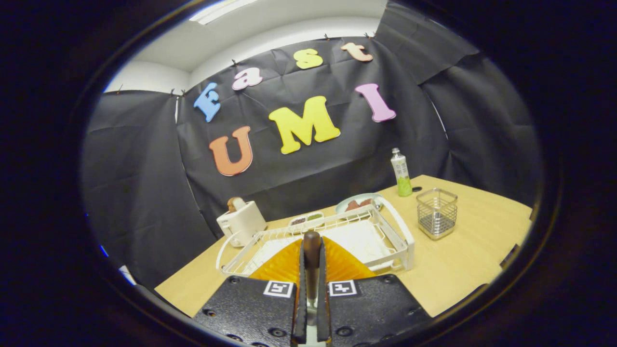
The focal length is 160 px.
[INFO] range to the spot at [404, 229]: 22.9 centimetres
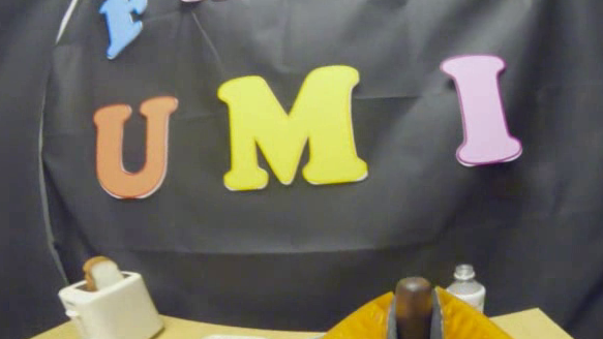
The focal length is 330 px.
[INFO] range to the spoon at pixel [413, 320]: 11.4 centimetres
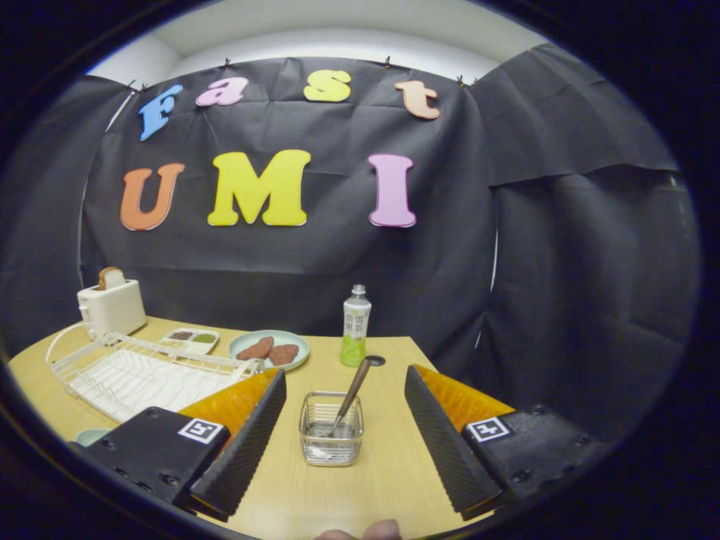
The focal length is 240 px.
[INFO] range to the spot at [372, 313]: 86.0 centimetres
